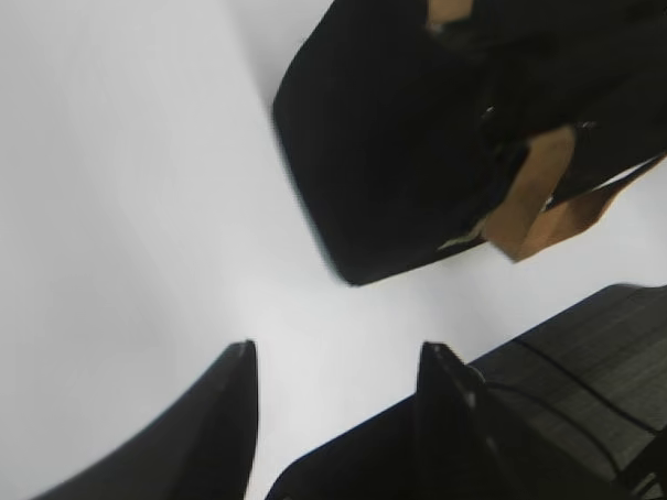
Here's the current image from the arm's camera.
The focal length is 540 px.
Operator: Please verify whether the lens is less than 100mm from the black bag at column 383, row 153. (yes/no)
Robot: No
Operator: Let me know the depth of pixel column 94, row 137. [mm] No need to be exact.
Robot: 310mm
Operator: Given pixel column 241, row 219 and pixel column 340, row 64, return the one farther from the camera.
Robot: Pixel column 241, row 219
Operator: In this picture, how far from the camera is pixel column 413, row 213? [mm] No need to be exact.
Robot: 285mm
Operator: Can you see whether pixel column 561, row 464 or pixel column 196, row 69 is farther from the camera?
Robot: Pixel column 196, row 69
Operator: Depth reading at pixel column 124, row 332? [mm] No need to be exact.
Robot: 298mm
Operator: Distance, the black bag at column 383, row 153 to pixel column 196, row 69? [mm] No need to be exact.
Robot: 134mm
